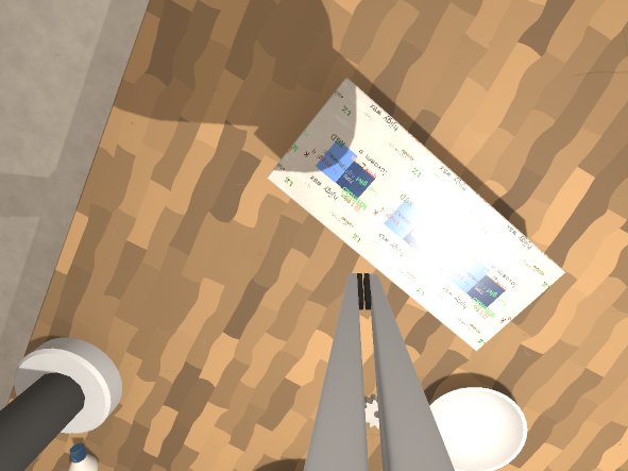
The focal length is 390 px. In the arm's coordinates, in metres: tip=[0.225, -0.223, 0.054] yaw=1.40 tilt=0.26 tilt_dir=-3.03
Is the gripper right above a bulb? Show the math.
Bulb: pixel (82, 459)
Where the gripper would land: (365, 207)
Offset right in the image ≈ -0.258 m
Offset up in the image ≈ -0.271 m
Image right, in the arm's axes = (cos(yaw), sin(yaw)) = (cos(1.40), sin(1.40)) = (0.170, 0.985)
Image up, in the arm's axes = (-sin(yaw), cos(yaw)) = (-0.985, 0.170)
Move = offset right * image right + offset up * image up = -0.258 * (0.170, 0.985) + (-0.271) * (-0.985, 0.170) = (0.223, -0.300) m
New position = tip + move = (0.225, -0.223) + (0.223, -0.300) = (0.448, -0.523) m
Length of the move = sqrt(0.223^2 + (-0.300)^2) = 0.374 m
Lined up (within 0.02 m)? 0.374 >= 0.02, so no
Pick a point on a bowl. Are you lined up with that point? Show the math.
Bowl: pixel (479, 427)
Where the gripper would land: (365, 207)
Offset right in the image ≈ 0.110 m
Offset up in the image ≈ -0.208 m
Image right, in the arm's axes = (cos(yaw), sin(yaw)) = (cos(1.40), sin(1.40)) = (0.170, 0.985)
Image up, in the arm's axes = (-sin(yaw), cos(yaw)) = (-0.985, 0.170)
Move = offset right * image right + offset up * image up = 0.110 * (0.170, 0.985) + (-0.208) * (-0.985, 0.170) = (0.224, 0.073) m
New position = tip + move = (0.225, -0.223) + (0.224, 0.073) = (0.449, -0.150) m
Length of the move = sqrt(0.224^2 + 0.073^2) = 0.236 m
Lined up (within 0.02 m)? 0.236 >= 0.02, so no
